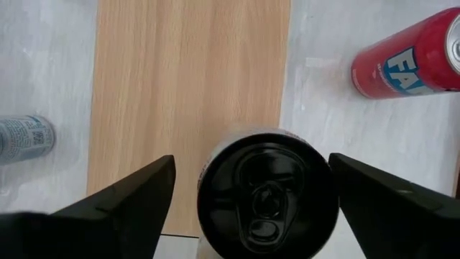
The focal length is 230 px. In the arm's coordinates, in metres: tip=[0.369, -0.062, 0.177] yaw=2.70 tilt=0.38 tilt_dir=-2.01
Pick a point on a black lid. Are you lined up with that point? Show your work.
Black lid: pixel (267, 193)
Where the gripper would land: (253, 168)
Offset right in the image: about 0.004 m
Offset up in the image: about -0.006 m
Image right, in the arm's axes = (cos(yaw), sin(yaw)) = (cos(2.70), sin(2.70)) = (-0.904, 0.427)
Image up, in the arm's axes = (-sin(yaw), cos(yaw)) = (-0.427, -0.904)
Move = offset right * image right + offset up * image up = 0.004 * (-0.904, 0.427) + (-0.006) * (-0.427, -0.904) = (-0.001, 0.007) m
New position = tip + move = (0.369, -0.062) + (-0.001, 0.007) = (0.368, -0.055) m
Length of the move = sqrt((-0.001)^2 + 0.007^2) = 0.007 m
Lined up (within 0.02 m)? 0.007 < 0.02, so yes
